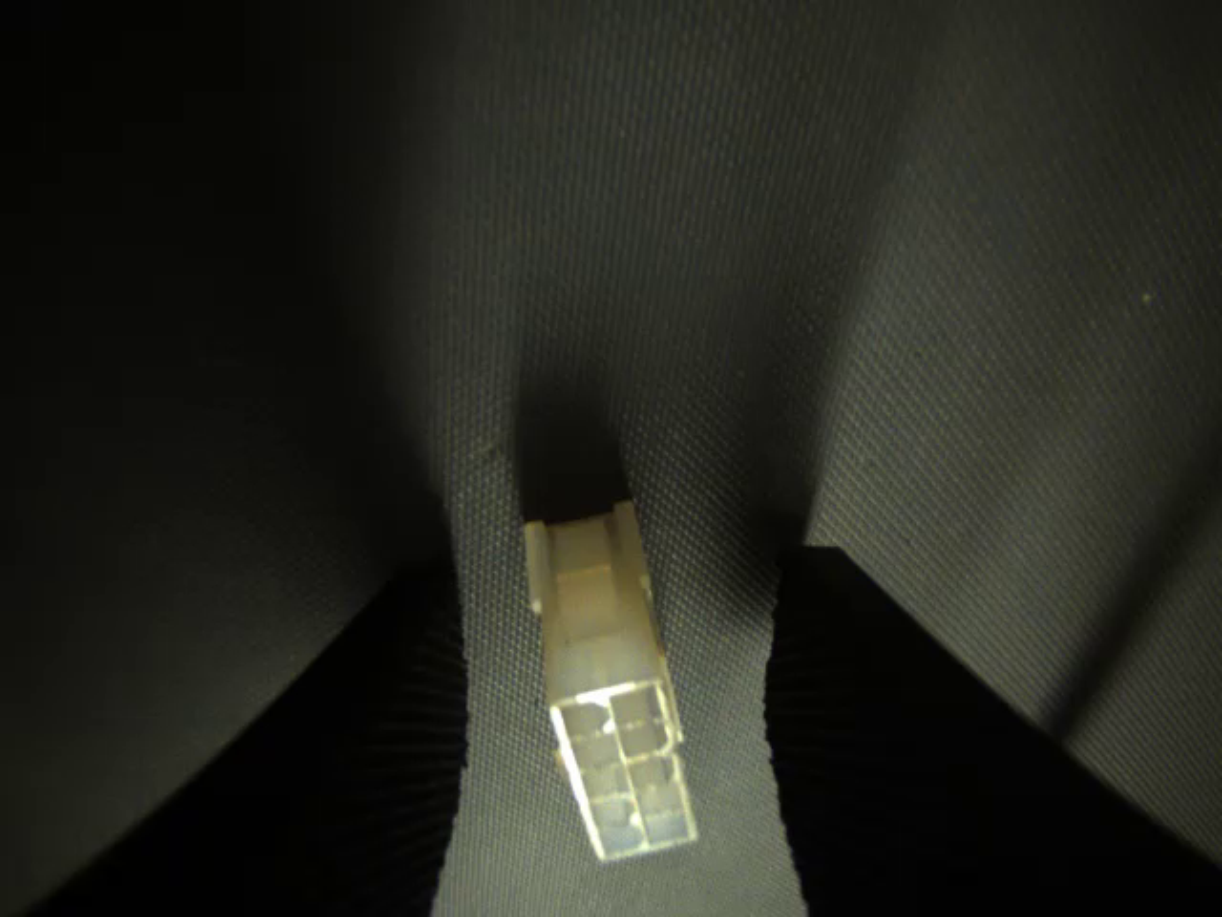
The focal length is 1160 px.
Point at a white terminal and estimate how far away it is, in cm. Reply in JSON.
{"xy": [613, 707], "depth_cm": 11.5}
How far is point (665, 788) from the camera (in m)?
0.123
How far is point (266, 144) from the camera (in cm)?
10.2
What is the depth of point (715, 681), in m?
0.146
